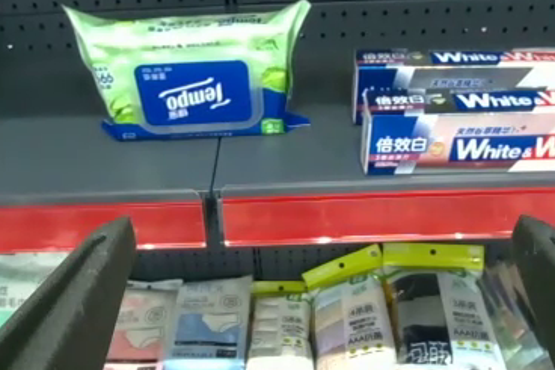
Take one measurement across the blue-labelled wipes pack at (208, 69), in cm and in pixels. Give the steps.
Real size ~ 16.5 cm
Endpoints: (93, 73), (292, 67)
Size in pixels = sqrt((292 - 93)**2 + (73 - 67)**2) = 199 px
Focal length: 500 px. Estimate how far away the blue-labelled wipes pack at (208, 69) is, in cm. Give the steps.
Distance from the camera = focal length * real size / size in pixels = 500 * 16.5 / 199 = 41.5 cm
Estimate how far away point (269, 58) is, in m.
0.402
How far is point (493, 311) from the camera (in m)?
0.728
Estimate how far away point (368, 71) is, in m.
0.424
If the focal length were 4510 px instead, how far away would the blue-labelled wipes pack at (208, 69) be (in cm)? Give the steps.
Distance from the camera = focal length * real size / size in pixels = 4510 * 16.5 / 199 = 373.9 cm
